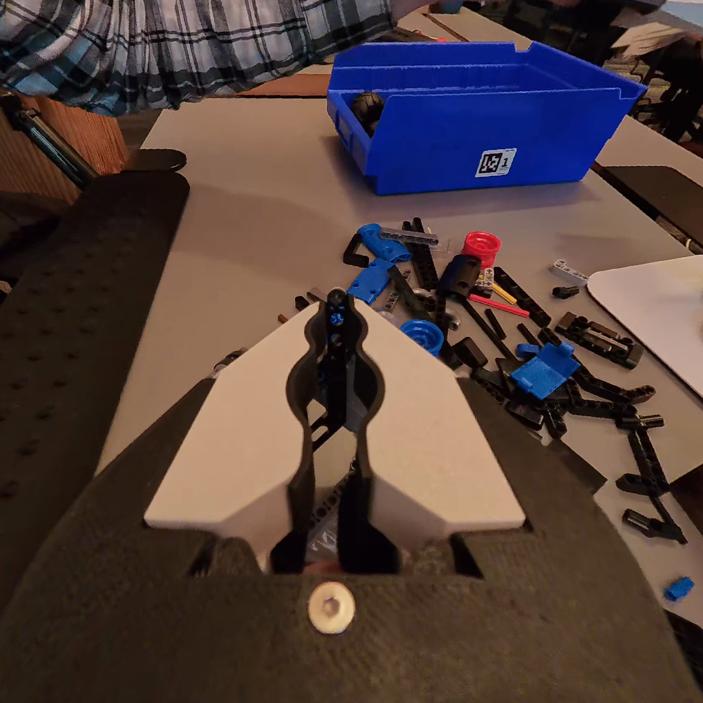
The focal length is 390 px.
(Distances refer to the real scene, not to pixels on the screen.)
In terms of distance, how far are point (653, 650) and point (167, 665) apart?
2.36 inches

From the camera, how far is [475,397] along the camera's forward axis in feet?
0.299

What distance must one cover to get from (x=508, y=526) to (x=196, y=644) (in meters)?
0.049

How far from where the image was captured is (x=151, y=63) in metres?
0.304

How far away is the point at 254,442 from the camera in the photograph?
7.7 cm

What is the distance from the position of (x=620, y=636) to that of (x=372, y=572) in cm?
14.9

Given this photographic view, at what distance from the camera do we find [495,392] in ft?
0.836

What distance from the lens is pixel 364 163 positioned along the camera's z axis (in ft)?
1.307

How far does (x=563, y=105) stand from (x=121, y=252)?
440 mm

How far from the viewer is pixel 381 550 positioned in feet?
0.614

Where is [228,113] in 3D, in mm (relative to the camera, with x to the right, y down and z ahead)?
(-188, -363, 572)

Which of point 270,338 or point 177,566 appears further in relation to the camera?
point 270,338

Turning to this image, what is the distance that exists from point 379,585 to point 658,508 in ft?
0.757

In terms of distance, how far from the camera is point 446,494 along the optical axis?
69 millimetres

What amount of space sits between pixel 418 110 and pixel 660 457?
0.334m

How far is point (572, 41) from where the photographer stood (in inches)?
85.46

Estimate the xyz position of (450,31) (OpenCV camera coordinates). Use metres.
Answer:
(0.242, -0.786, 0.936)

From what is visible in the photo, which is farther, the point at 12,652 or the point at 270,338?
the point at 270,338

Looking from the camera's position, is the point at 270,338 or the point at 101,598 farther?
the point at 270,338

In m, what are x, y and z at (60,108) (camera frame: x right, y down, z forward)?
(-0.421, -0.352, 0.532)

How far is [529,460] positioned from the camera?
76 mm
